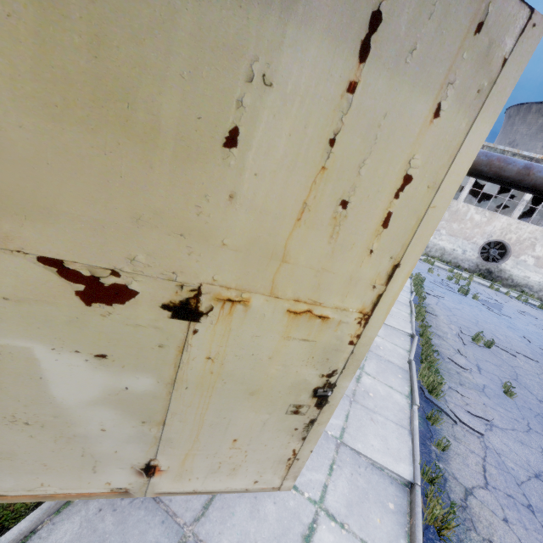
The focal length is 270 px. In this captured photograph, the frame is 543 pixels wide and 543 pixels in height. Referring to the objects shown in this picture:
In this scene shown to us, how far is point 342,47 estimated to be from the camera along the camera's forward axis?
3.99 feet

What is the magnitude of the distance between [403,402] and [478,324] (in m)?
8.57

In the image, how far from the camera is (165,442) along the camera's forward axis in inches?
80.8

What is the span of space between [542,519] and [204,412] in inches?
206

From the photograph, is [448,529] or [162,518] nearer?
[162,518]

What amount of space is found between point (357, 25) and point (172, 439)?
2.75m

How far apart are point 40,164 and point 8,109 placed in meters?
0.21

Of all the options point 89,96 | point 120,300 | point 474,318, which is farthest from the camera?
point 474,318

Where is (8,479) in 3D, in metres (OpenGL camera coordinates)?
(-1.85, -1.46, -1.90)

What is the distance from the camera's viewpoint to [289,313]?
178 centimetres

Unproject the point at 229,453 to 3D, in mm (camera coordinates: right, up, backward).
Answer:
(-349, -1512, -2256)

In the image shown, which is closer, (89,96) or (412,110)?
(89,96)

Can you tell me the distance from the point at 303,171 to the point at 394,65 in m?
0.63

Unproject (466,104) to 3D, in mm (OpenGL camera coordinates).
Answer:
(1027, 879, -1432)

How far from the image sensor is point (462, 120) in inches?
57.6

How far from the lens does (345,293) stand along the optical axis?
180 centimetres

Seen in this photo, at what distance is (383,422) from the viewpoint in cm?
441

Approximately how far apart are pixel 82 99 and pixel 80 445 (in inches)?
84.9

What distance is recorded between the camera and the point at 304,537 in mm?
2732

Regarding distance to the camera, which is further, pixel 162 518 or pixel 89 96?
pixel 162 518

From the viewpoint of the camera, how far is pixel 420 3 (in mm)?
1205

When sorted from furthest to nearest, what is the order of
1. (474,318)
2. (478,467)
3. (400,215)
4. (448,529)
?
(474,318)
(478,467)
(448,529)
(400,215)

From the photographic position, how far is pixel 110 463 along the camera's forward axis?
6.67ft
